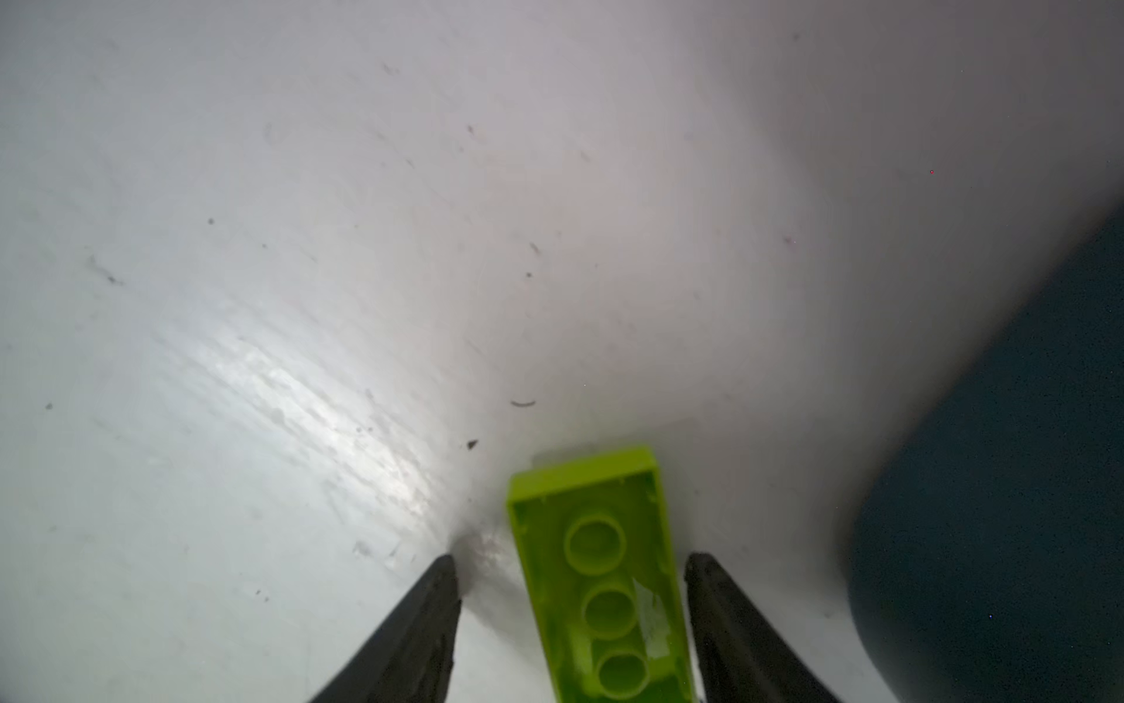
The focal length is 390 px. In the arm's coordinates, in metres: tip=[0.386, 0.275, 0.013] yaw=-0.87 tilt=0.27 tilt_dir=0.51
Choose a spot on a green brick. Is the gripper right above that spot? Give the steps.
Green brick: pixel (599, 578)
Spot straight below the gripper: (565, 573)
Gap right in the picture ≈ 0.007 m
Gap up in the picture ≈ 0.003 m
Picture right, in the arm's axes = (cos(yaw), sin(yaw)) = (cos(-0.87), sin(-0.87)) = (0.645, -0.764)
Picture up, in the arm's axes = (-sin(yaw), cos(yaw)) = (0.764, 0.645)
Move = gap right · picture right + gap up · picture up = 0.007 · (0.645, -0.764) + 0.003 · (0.764, 0.645) = (0.007, -0.003) m
Goal = tip + move = (0.386, 0.275) + (0.007, -0.003) = (0.393, 0.272) m
Distance to move = √(0.007² + (-0.003)²) = 0.008 m
Lined up (within 0.02 m)? 0.008 < 0.02, so yes
